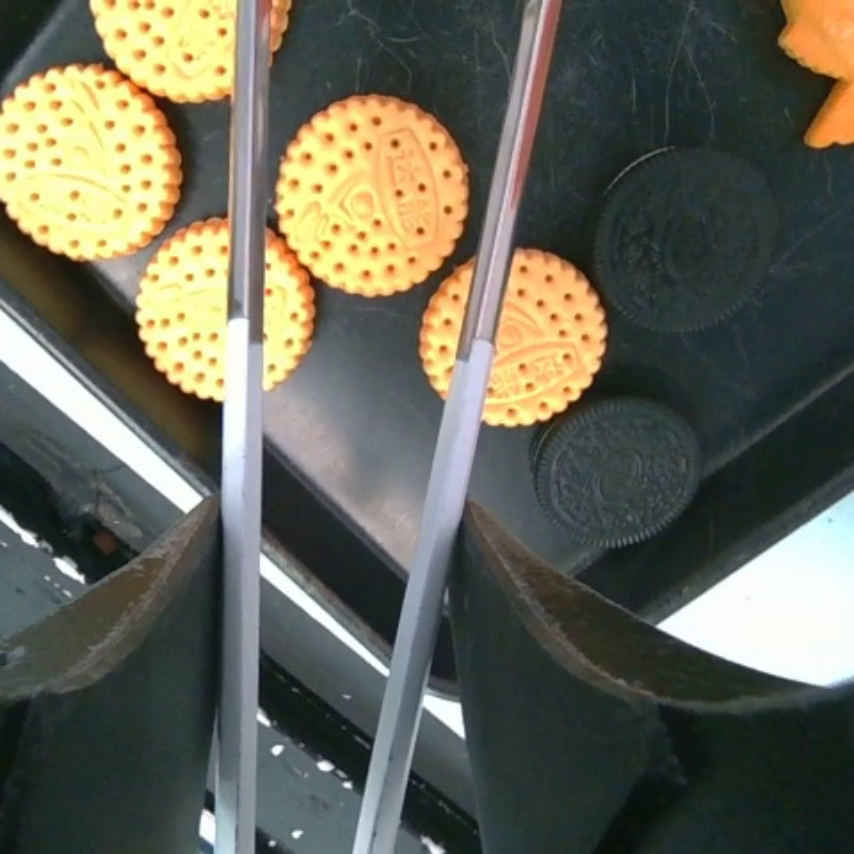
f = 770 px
Prompt: Shifting the orange cookie at <370, 200> which way, right or left in the camera view, would widen the horizontal gap between it and the dark cookie at <684, 244>?
Response: left

Prompt: Cutting the print down the middle and keeping only the right piece, would you still have most of the dark cookie at <684, 244>?
Response: yes

